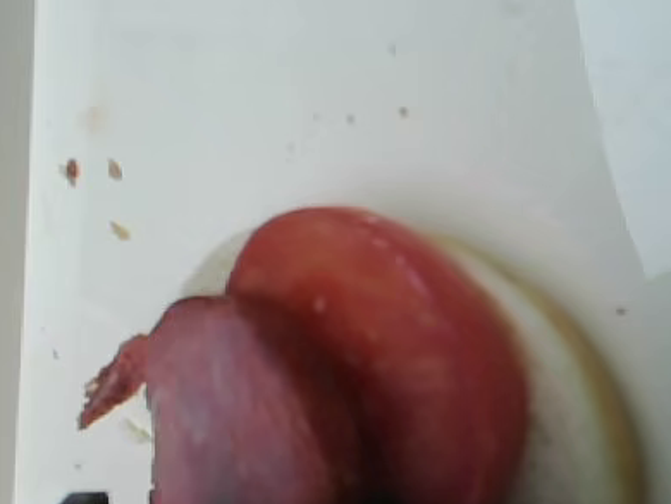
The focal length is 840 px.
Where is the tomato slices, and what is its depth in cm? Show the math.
Pixel: (429, 374)
Endpoints: (290, 213), (511, 481)
Size in pixels = sqrt((511 - 290)^2 + (481 - 213)^2) = 347 px
Real size ≈ 5.1 cm
Depth = focal length * real size / size in pixels = 840 * 5.1 / 347 = 12.3 cm
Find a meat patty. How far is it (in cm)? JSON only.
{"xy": [241, 477], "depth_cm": 11.9}
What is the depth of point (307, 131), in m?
0.153
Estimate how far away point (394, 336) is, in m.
0.121
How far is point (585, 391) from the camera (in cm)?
11.9
